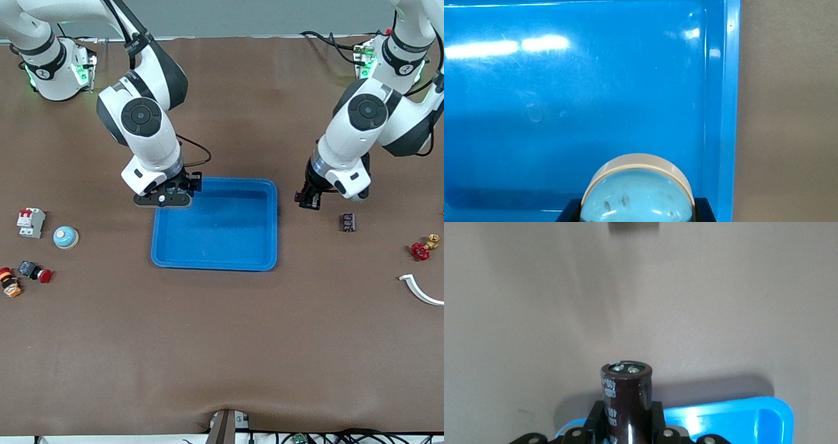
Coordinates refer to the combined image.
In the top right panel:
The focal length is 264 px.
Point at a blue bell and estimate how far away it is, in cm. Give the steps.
Location: (634, 197)
Edge pixels: (580, 214), (695, 214)
Apparent size = 695 − 580 = 115 px
Actual size ≈ 5.7 cm
Distance = focal length × actual size / apparent size = 264 × 5.7 / 115 = 13.1 cm
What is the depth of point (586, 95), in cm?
26.1
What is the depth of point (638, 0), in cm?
24.3
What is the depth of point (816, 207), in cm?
27.5
